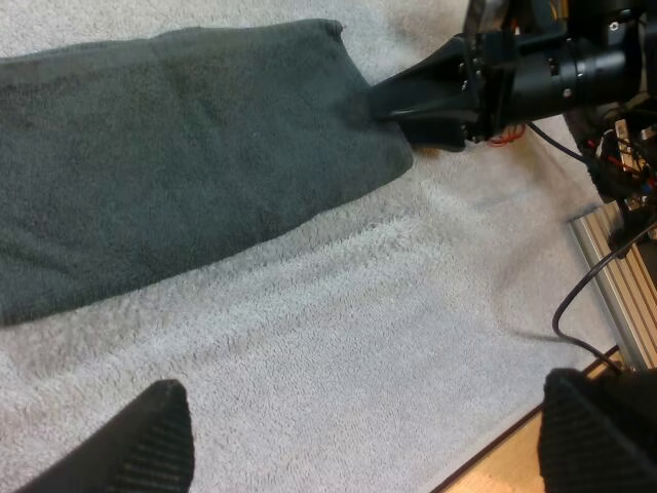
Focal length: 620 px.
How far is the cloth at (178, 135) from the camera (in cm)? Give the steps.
Physical span ≈ 14.8 cm
Endpoints: (153, 38), (212, 261)
Span in pixels = √((212 − 153)² + (261 − 38)²) = 231 px
Distance from the camera = focal length × physical span / span in pixels = 620 × 14.8 / 231 = 39.7 cm
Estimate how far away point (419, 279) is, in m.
0.464
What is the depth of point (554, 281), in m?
0.564
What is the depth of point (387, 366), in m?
0.421
